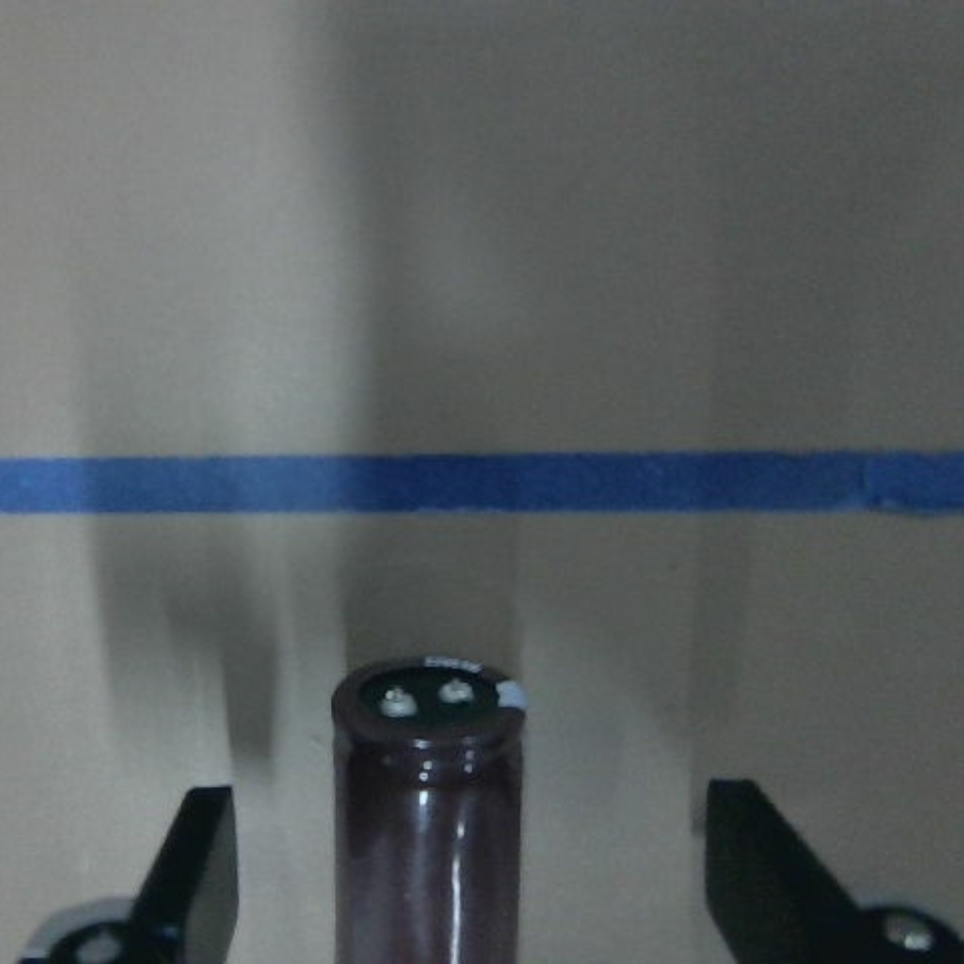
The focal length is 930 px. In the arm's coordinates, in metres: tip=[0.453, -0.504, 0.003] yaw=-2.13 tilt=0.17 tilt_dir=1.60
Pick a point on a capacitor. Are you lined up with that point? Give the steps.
Capacitor: at (424, 728)
Spot straight below the gripper: (464, 818)
Error right in the picture ≈ -0.005 m
Error up in the picture ≈ 0.024 m
Picture right, in the arm's axes = (cos(yaw), sin(yaw)) = (cos(-2.13), sin(-2.13)) = (-0.531, -0.848)
Picture up, in the arm's axes = (-sin(yaw), cos(yaw)) = (0.848, -0.531)
Move = error right × picture right + error up × picture up = -0.005 × (-0.531, -0.848) + 0.024 × (0.848, -0.531) = (0.023, -0.009) m
Target = tip + move = (0.453, -0.504) + (0.023, -0.009) = (0.476, -0.513) m
Length of the move = √(0.023² + (-0.009)²) = 0.025 m
Lined up (within 0.02 m)? 0.025 ≥ 0.02, so no
